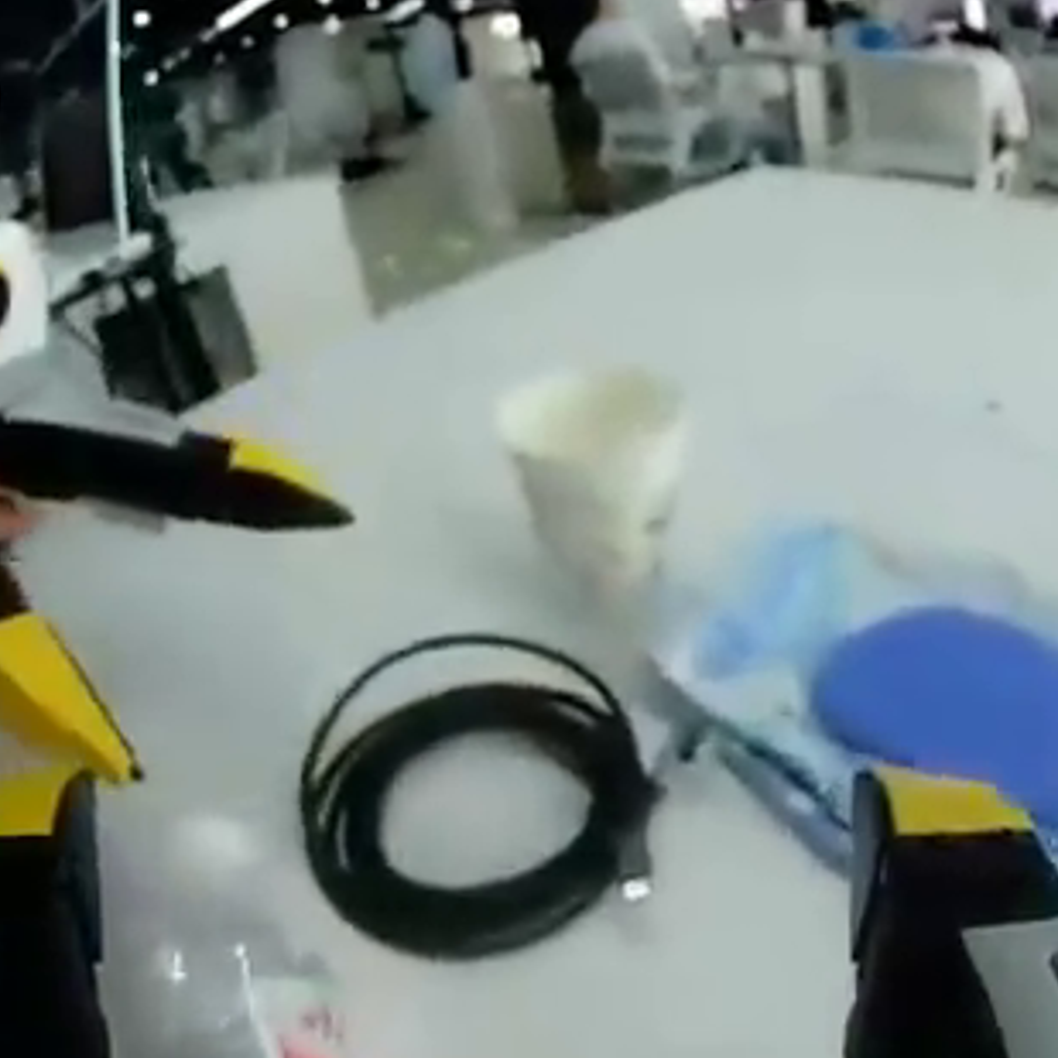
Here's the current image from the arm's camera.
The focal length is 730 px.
How wide is the cup near x=611, y=419 where the fingers would close on it?
A. 55 mm
B. 35 mm
A

Need the cup near x=611, y=419's length.
A. 203 mm
B. 88 mm
C. 134 mm
B

